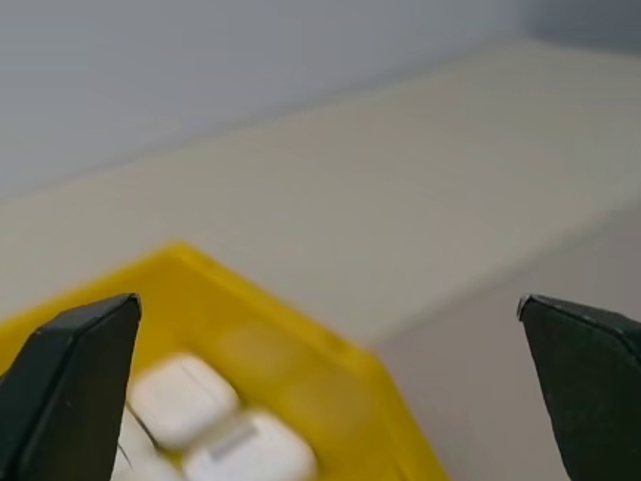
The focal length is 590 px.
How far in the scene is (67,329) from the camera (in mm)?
74

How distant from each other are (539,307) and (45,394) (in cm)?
7.7

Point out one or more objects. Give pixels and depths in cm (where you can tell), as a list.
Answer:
- yellow bin [394,437]: 20.3 cm
- table [394,179]

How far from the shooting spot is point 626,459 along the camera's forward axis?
2.96 inches

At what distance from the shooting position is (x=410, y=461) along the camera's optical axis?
0.666 ft

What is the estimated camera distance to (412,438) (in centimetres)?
20.5

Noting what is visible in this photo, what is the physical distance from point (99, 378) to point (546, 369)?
7.0cm

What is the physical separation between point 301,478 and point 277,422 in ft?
0.096

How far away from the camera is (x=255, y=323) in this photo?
0.818ft

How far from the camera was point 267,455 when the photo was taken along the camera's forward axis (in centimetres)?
23.6

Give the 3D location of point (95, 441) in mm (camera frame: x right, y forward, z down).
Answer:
(-31, 75, 27)

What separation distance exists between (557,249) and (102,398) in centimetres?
38.3

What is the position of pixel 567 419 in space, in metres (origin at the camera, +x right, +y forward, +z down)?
(0.038, 0.089, 0.027)

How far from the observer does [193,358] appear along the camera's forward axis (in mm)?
290

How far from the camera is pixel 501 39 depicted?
870 mm
